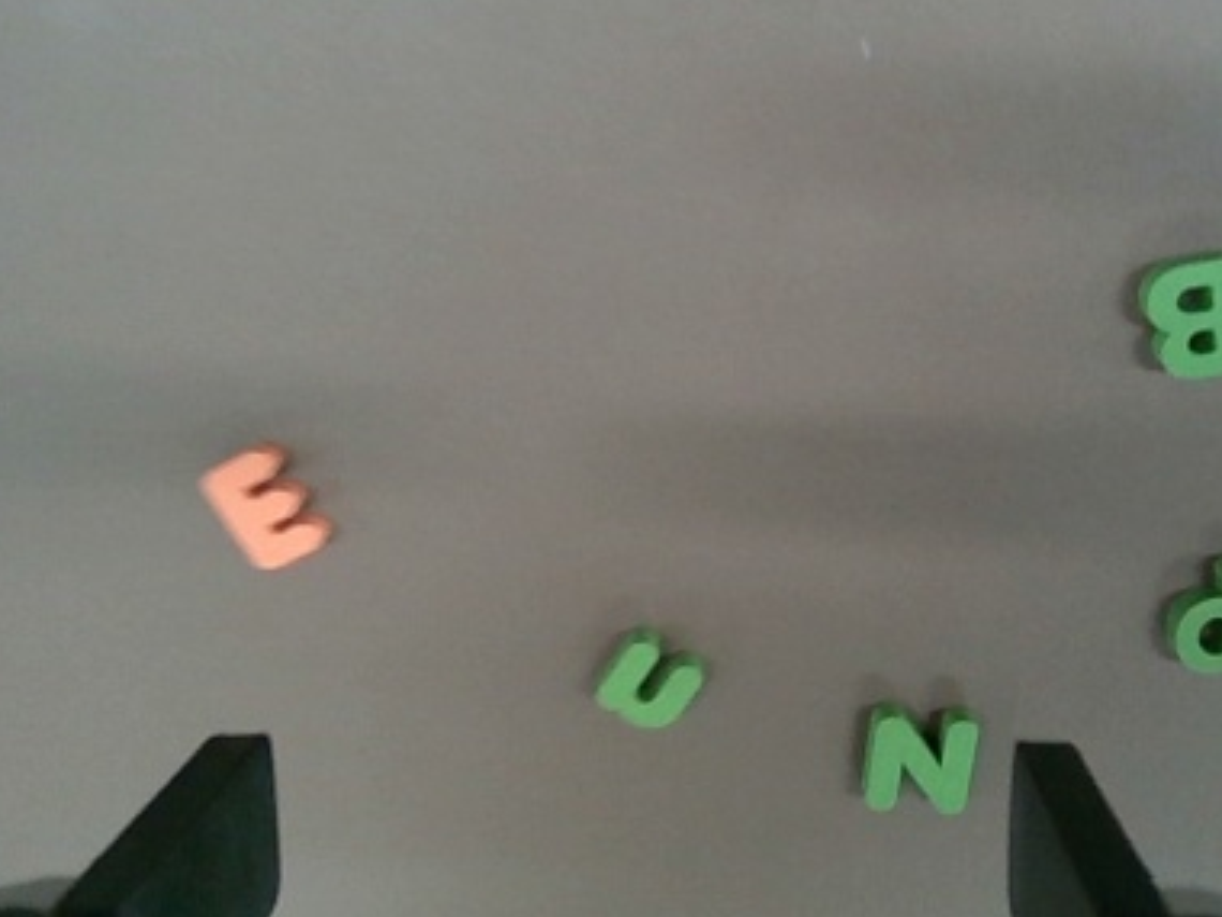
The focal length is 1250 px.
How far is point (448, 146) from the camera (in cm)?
31.2
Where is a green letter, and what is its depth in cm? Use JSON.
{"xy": [1194, 300], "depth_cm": 32.5}
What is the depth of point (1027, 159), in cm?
31.6
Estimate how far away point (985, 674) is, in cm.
35.9
